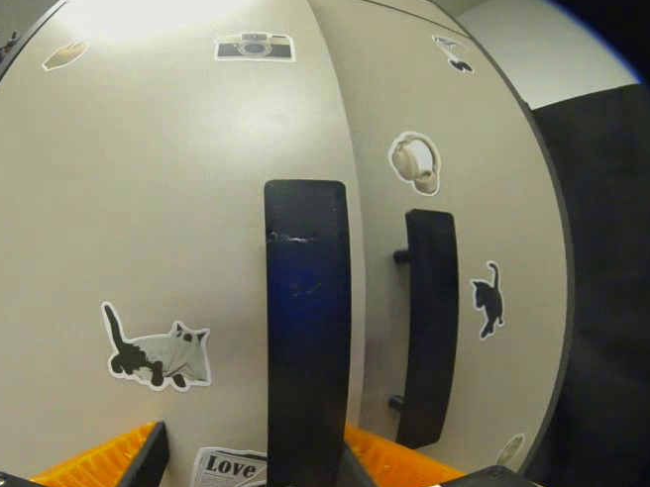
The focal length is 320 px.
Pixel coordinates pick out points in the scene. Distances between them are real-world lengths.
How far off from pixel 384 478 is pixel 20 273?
0.202 meters

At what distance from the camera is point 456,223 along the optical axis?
0.197 m

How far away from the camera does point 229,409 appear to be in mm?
123

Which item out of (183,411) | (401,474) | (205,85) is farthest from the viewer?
(205,85)

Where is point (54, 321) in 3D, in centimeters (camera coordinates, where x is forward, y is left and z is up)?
(10.8, 13.0, -4.0)

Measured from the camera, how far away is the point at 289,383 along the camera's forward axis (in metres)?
0.103

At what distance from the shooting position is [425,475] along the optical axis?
8.0 centimetres

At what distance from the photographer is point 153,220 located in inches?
5.17

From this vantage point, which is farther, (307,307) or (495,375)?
(495,375)

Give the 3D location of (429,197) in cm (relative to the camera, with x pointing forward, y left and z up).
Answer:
(19.2, -6.7, 3.4)

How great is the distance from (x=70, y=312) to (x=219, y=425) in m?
0.098

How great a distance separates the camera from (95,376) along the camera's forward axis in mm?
109

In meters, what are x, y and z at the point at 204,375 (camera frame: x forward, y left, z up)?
(0.124, 0.052, -0.068)

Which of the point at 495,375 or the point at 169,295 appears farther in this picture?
the point at 495,375

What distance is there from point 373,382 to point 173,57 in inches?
9.83

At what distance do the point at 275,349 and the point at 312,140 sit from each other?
120mm

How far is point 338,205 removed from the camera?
4.72 inches

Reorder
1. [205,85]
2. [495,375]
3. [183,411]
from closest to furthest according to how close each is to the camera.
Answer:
[183,411]
[205,85]
[495,375]

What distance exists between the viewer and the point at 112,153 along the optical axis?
0.132m

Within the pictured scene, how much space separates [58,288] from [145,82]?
0.473 ft

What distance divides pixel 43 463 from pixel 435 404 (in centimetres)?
23.1

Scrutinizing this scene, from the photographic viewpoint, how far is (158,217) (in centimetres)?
13.2

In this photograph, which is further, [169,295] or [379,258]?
[379,258]
